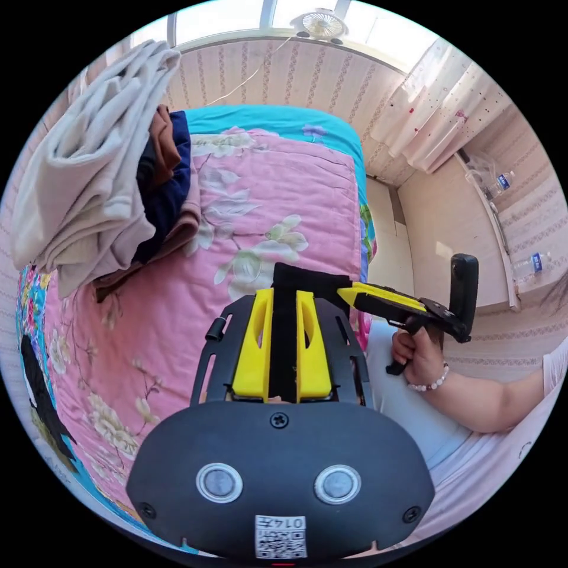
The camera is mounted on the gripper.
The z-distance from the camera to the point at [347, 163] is 346 mm.
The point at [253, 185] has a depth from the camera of 296 mm.
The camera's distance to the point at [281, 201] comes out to 291 mm.
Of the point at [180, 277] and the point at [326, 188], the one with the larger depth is the point at [326, 188].
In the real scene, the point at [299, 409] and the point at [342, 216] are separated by 327 mm, point to point.
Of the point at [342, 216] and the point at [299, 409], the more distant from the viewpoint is the point at [342, 216].
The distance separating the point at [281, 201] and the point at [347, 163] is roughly 243 mm.
